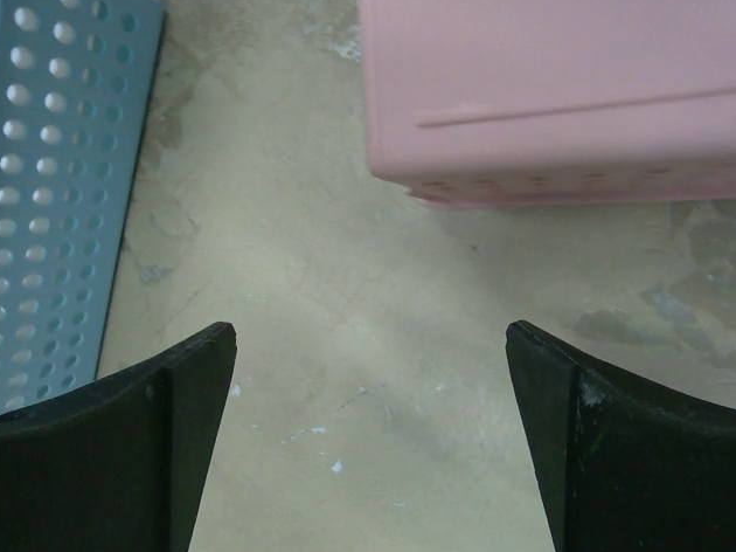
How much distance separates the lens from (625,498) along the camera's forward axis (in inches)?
3.06

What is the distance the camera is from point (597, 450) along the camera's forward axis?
8.8cm

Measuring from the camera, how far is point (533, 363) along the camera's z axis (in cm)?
12.3

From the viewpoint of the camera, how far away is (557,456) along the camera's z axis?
0.11 meters

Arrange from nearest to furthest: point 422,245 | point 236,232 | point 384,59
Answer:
point 384,59
point 422,245
point 236,232

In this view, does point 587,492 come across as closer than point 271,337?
Yes

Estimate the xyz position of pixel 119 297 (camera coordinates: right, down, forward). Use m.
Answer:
(-0.155, 0.014, 0.287)

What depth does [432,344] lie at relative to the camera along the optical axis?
21.4 cm

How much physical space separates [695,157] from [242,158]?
0.652 ft

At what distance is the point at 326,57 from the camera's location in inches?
8.45

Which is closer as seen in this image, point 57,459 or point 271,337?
point 57,459

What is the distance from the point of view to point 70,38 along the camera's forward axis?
0.20m

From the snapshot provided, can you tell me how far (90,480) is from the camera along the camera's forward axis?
0.07 meters

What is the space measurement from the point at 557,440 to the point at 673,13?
99 mm

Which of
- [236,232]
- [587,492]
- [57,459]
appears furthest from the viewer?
[236,232]

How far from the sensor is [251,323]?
0.25m

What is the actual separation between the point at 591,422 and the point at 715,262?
120 mm

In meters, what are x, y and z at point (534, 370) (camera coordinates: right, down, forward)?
(0.045, 0.025, 0.122)

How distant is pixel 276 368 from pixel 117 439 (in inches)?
6.60

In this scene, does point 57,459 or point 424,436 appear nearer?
point 57,459

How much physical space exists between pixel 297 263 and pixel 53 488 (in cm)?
17.3

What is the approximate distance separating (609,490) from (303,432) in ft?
0.62

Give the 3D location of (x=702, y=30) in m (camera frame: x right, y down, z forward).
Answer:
(0.072, -0.053, 0.097)
